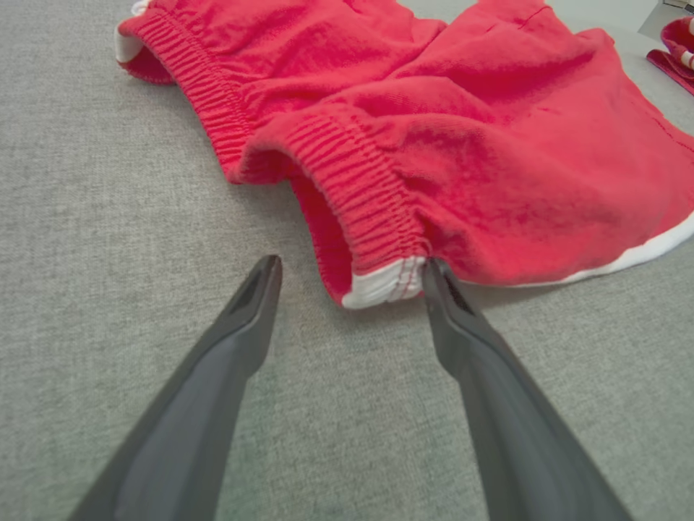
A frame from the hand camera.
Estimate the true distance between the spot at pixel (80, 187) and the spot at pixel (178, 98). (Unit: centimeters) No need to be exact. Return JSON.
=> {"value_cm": 6}
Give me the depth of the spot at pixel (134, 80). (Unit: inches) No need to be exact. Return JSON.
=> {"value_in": 6}
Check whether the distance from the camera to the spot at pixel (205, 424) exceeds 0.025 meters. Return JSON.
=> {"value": true}
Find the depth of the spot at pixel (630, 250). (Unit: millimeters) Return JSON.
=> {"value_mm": 163}
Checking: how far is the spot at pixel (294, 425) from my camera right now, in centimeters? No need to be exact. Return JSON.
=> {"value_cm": 10}
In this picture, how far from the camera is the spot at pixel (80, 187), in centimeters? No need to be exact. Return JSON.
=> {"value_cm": 13}
